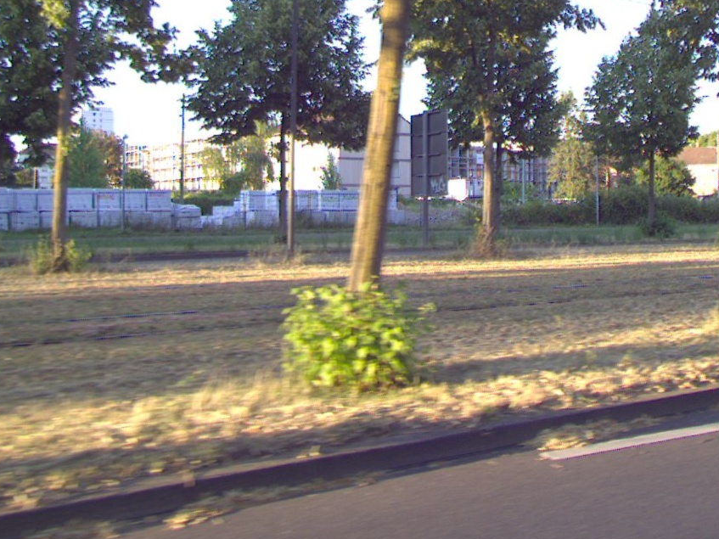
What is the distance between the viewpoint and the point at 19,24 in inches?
950

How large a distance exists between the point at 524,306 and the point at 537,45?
2718cm

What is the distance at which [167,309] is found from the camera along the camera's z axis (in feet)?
31.1

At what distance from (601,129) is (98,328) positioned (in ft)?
118

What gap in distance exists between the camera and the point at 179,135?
5562 cm

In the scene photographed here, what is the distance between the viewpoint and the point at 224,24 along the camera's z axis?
93.8ft

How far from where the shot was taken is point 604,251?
1845 centimetres

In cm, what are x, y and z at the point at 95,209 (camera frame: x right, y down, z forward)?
(-1233, -275, 3932)

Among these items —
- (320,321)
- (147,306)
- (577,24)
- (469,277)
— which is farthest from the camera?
(577,24)

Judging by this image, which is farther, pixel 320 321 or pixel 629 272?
pixel 629 272

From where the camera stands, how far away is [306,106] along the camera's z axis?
30.0 m

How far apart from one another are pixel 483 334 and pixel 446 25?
14.0 m

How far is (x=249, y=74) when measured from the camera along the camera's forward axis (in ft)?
91.9

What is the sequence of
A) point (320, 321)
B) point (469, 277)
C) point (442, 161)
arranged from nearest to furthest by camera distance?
point (320, 321)
point (469, 277)
point (442, 161)

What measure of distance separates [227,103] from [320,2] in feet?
16.2

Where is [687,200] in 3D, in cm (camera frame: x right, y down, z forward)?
(2290, -461, 5771)

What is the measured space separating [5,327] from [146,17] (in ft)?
32.8

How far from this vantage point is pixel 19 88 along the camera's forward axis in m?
25.1

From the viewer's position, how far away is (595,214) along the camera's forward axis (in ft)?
172

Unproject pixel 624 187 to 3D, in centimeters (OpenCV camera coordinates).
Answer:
(1757, -525, 5486)

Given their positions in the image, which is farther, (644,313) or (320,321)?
(644,313)

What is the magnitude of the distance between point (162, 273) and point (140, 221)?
25989mm

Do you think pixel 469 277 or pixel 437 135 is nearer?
pixel 469 277
